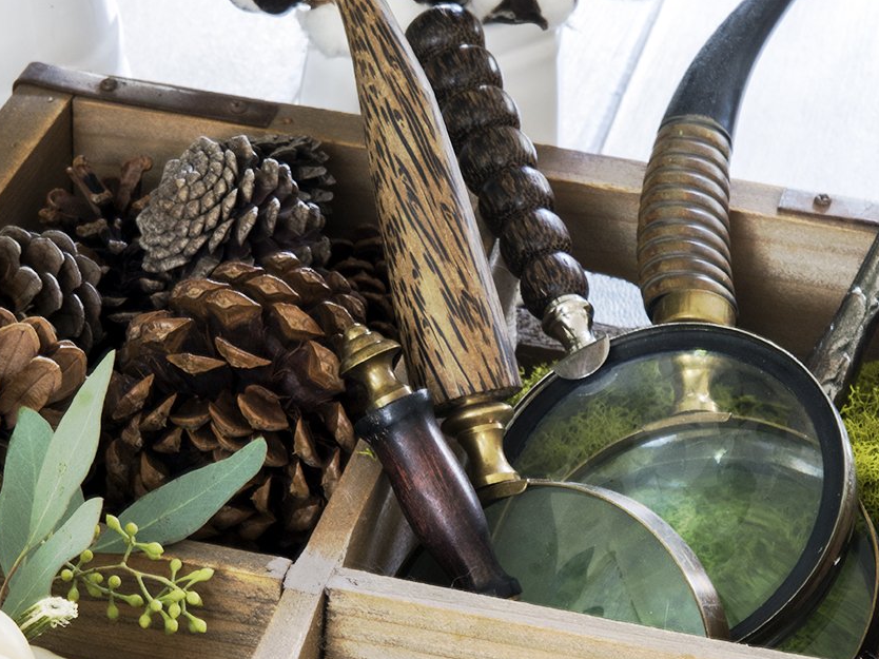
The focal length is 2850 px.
Query: Work out how far the small pine cone at (238, 394) is from the camera's viewpoint. Answer in centimetres.
Result: around 65.5 centimeters
Query: At what distance from the camera does the wooden magnifier handle at (422, 205) appear? Answer in centimetres.
Result: around 66.4 centimeters
Query: Which is farther out, the spot at pixel (192, 117) or the magnifying glass at (479, 350)?
Result: the spot at pixel (192, 117)
Query: Find the distance between the spot at pixel (317, 585) and the camera. Answer in centimetres.
Result: around 61.4 centimeters
Query: Guess how far the spot at pixel (331, 463) is from the lens. Answer in centimetres.
Result: around 65.8 centimeters
Query: Is the spot at pixel (746, 210) more distant from the camera than 200 centimeters?
Result: no
